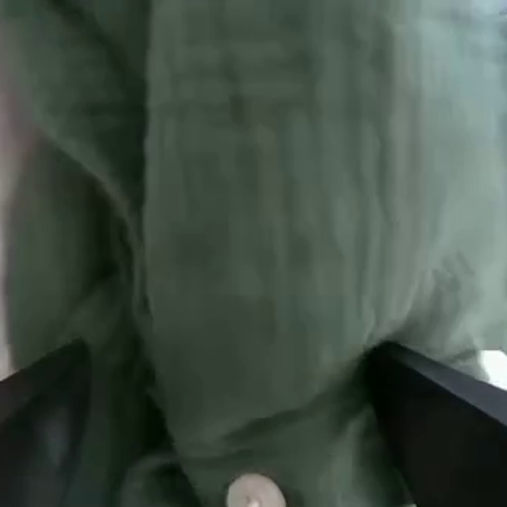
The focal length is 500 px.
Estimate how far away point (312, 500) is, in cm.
9.7
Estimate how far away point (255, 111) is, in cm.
8.9
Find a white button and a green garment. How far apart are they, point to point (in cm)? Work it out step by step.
White button: at (257, 501), depth ≈ 9.9 cm
Green garment: at (269, 220), depth ≈ 9.1 cm
Difference in the image plane ≈ 5.5 cm
Depth difference = 9.9 - 9.1 = 0.8 cm
Straight-line distance = √(difference in the image plane² + depth difference²) = √(5.5² + 0.8²) = 5.6 cm
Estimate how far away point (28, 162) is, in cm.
12.6
